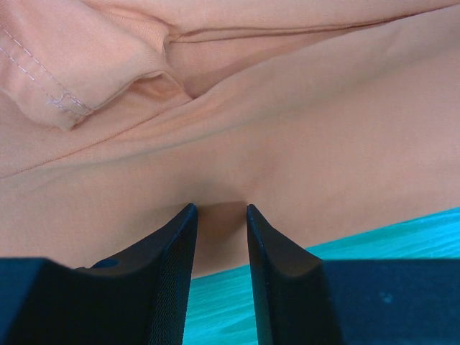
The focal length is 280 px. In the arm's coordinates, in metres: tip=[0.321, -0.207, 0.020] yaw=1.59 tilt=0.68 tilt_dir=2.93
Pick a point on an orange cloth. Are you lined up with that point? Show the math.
Orange cloth: pixel (287, 108)
Spot straight below the gripper: (217, 207)
Error right in the picture ≈ 0.037 m
Error up in the picture ≈ 0.053 m
Picture right, in the arm's axes = (cos(yaw), sin(yaw)) = (cos(1.59), sin(1.59)) = (-0.019, 1.000)
Picture up, in the arm's axes = (-sin(yaw), cos(yaw)) = (-1.000, -0.019)
Move = error right × picture right + error up × picture up = 0.037 × (-0.019, 1.000) + 0.053 × (-1.000, -0.019) = (-0.054, 0.036) m
New position = tip + move = (0.321, -0.207) + (-0.054, 0.036) = (0.267, -0.171) m
Distance to move = √((-0.054)² + 0.036²) = 0.065 m
Lined up (within 0.02 m)? 0.065 ≥ 0.02, so no
